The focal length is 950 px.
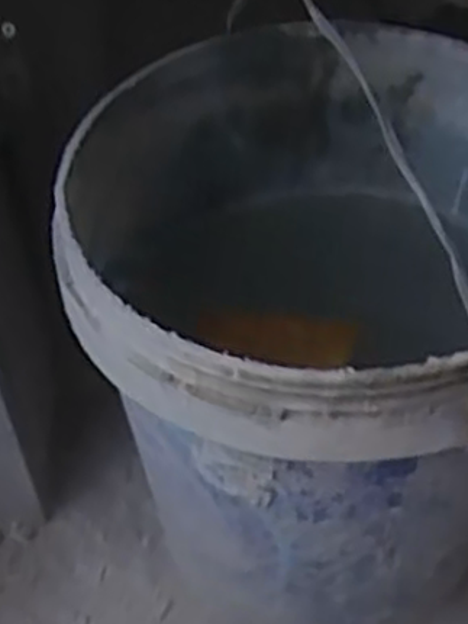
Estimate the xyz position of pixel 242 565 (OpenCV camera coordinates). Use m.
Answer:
(0.006, 0.154, 0.591)

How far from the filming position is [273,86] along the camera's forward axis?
648 millimetres

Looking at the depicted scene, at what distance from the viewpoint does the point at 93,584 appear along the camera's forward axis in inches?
28.06

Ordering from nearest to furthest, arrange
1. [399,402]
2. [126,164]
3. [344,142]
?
[399,402], [126,164], [344,142]

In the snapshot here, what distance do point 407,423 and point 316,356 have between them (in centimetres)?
16.1

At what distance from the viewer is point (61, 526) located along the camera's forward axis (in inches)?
29.45

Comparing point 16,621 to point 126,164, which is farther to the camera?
point 16,621

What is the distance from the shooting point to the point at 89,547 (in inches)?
28.87

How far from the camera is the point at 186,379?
44.3 cm

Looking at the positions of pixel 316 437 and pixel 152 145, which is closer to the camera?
pixel 316 437

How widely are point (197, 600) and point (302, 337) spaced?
0.748ft

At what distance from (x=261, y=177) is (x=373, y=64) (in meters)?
0.115

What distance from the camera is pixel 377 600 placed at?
60.8 cm

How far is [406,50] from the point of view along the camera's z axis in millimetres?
610

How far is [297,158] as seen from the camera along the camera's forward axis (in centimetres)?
68.5

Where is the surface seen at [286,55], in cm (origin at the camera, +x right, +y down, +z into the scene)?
(3.5, -17.1, 63.3)

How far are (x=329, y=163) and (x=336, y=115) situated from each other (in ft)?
0.125

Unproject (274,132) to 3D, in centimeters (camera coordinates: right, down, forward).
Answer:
(2.9, -12.7, 67.1)

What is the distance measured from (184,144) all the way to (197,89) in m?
0.037

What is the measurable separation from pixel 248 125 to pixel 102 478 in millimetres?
318

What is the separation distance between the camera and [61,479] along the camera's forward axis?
76.8 centimetres

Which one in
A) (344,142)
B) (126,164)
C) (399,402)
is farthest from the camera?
(344,142)
